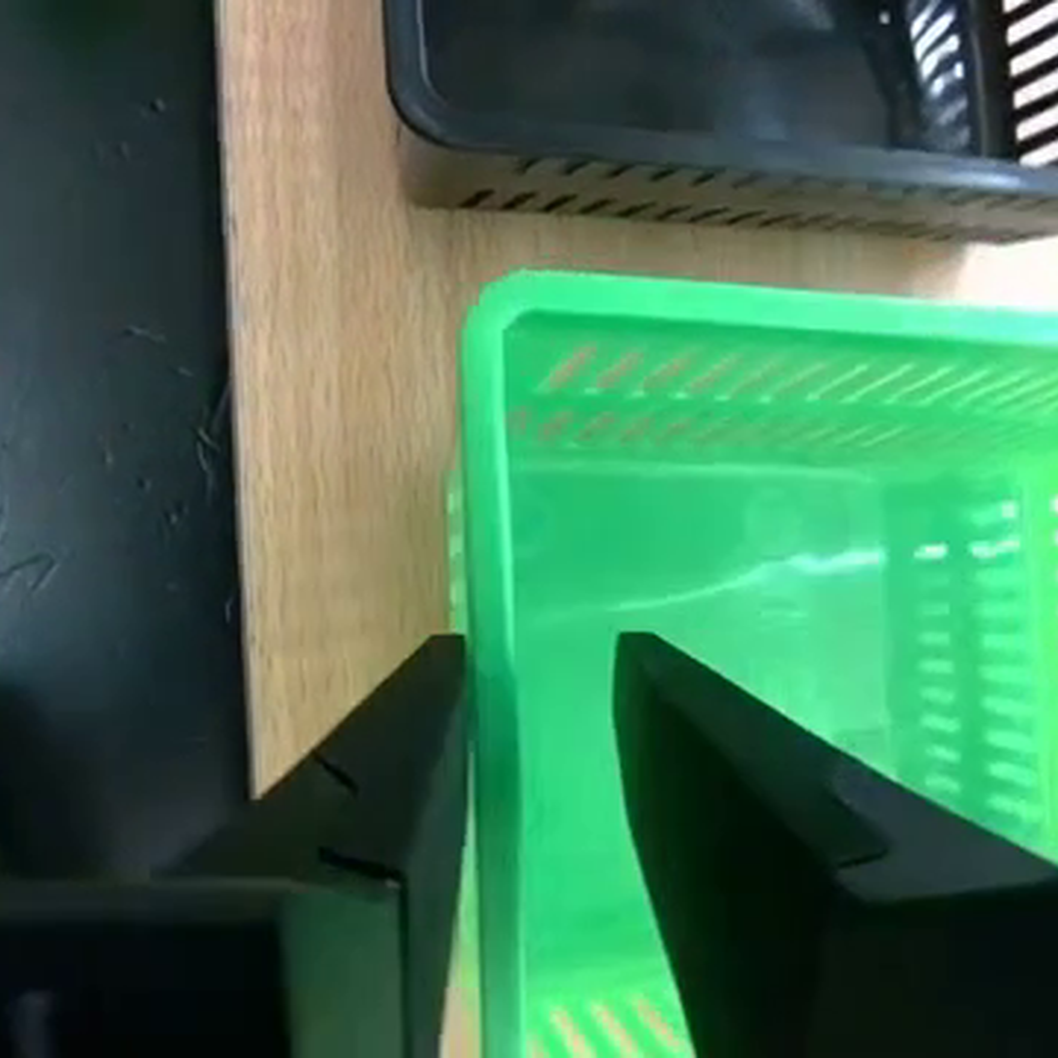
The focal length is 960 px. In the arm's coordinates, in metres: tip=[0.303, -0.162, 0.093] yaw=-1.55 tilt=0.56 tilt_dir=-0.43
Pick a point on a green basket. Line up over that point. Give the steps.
Green basket: at (921, 559)
Spot straight below the gripper: (403, 677)
Offset right in the image ~ 0.101 m
Offset up in the image ~ 0.025 m
Image right, in the arm's axes = (cos(yaw), sin(yaw)) = (cos(-1.55), sin(-1.55)) = (0.021, -1.000)
Image up, in the arm's axes = (-sin(yaw), cos(yaw)) = (1.000, 0.021)
Move = offset right * image right + offset up * image up = 0.101 * (0.021, -1.000) + 0.025 * (1.000, 0.021) = (0.027, -0.100) m
Goal = tip + move = (0.303, -0.162) + (0.027, -0.100) = (0.330, -0.262) m
Distance to move = sqrt(0.027**2 + (-0.100)**2) = 0.104 m
Lined up already (within 0.02 m)? 0.104 >= 0.02, so no
